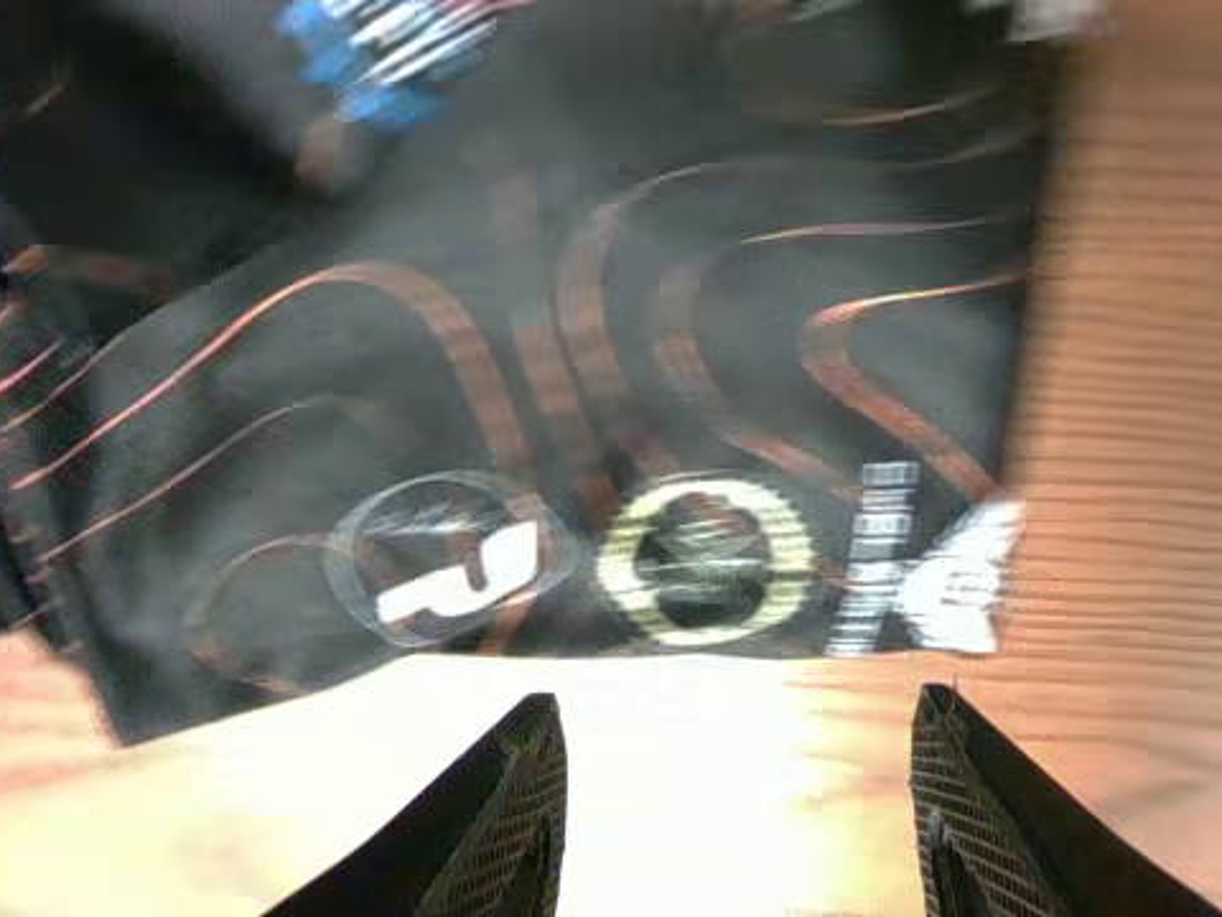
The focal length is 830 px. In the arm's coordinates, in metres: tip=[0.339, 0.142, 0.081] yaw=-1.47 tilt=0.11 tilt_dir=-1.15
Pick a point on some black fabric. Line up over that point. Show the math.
Black fabric: pixel (630, 340)
Spot straight below the gripper: (691, 454)
Error right in the image ≈ -0.013 m
Error up in the image ≈ 0.025 m
Image right, in the arm's axes = (cos(yaw), sin(yaw)) = (cos(-1.47), sin(-1.47)) = (0.101, -0.995)
Image up, in the arm's axes = (-sin(yaw), cos(yaw)) = (0.995, 0.101)
Move = error right × image right + error up × image up = -0.013 × (0.101, -0.995) + 0.025 × (0.995, 0.101) = (0.024, 0.015) m
Goal = tip + move = (0.339, 0.142) + (0.024, 0.015) = (0.363, 0.157) m
Distance to move = √(0.024² + 0.015²) = 0.028 m
Already lined up (within 0.02 m)? 0.028 ≥ 0.02, so no
